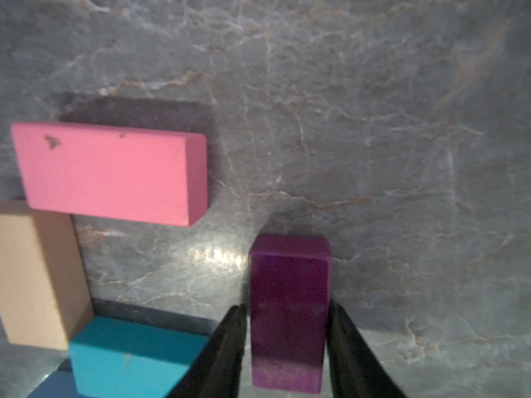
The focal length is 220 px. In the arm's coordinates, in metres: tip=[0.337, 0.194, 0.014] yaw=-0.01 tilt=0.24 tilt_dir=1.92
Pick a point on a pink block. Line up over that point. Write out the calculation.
Pink block: at (123, 173)
Where the gripper would land: (284, 322)
Error right in the image ≈ -0.052 m
Error up in the image ≈ 0.060 m
Image right, in the arm's axes = (cos(yaw), sin(yaw)) = (cos(-0.01), sin(-0.01)) = (1.000, -0.010)
Image up, in the arm's axes = (-sin(yaw), cos(yaw)) = (0.010, 1.000)
Move = error right * image right + error up * image up = -0.052 * (1.000, -0.010) + 0.060 * (0.010, 1.000) = (-0.051, 0.061) m
Goal = tip + move = (0.337, 0.194) + (-0.051, 0.061) = (0.286, 0.255) m
Distance to move = sqrt((-0.051)^2 + 0.061^2) = 0.080 m
Lined up already (within 0.02 m)? 0.080 >= 0.02, so no
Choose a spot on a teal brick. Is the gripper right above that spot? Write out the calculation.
Teal brick: at (132, 360)
Where the gripper would land: (284, 322)
Error right in the image ≈ -0.064 m
Error up in the image ≈ -0.015 m
Image right, in the arm's axes = (cos(yaw), sin(yaw)) = (cos(-0.01), sin(-0.01)) = (1.000, -0.010)
Image up, in the arm's axes = (-sin(yaw), cos(yaw)) = (0.010, 1.000)
Move = error right * image right + error up * image up = -0.064 * (1.000, -0.010) + (-0.015) * (0.010, 1.000) = (-0.064, -0.014) m
Goal = tip + move = (0.337, 0.194) + (-0.064, -0.014) = (0.273, 0.180) m
Distance to move = sqrt((-0.064)^2 + (-0.014)^2) = 0.066 m
Lined up (within 0.02 m)? 0.066 >= 0.02, so no
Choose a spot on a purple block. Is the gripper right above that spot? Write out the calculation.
Purple block: at (289, 261)
Where the gripper would land: (284, 322)
Error right in the image ≈ 0.003 m
Error up in the image ≈ 0.033 m
Image right, in the arm's axes = (cos(yaw), sin(yaw)) = (cos(-0.01), sin(-0.01)) = (1.000, -0.010)
Image up, in the arm's axes = (-sin(yaw), cos(yaw)) = (0.010, 1.000)
Move = error right * image right + error up * image up = 0.003 * (1.000, -0.010) + 0.033 * (0.010, 1.000) = (0.003, 0.033) m
Goal = tip + move = (0.337, 0.194) + (0.003, 0.033) = (0.340, 0.227) m
Distance to move = sqrt(0.003^2 + 0.033^2) = 0.033 m
Lined up (within 0.02 m)? 0.033 >= 0.02, so no
